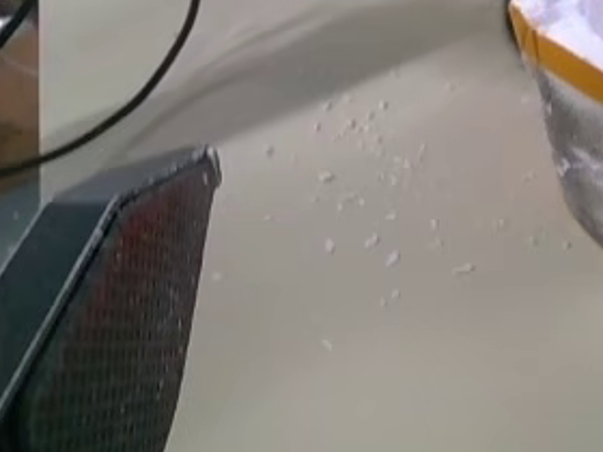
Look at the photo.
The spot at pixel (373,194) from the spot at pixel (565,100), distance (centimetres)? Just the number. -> 12.6
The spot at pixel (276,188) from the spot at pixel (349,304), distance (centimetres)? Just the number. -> 8.1
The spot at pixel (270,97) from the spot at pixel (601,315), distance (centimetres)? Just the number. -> 21.7
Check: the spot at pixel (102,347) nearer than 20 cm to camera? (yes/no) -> yes
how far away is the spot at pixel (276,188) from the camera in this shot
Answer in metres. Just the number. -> 0.401
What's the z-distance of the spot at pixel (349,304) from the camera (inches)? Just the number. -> 13.5
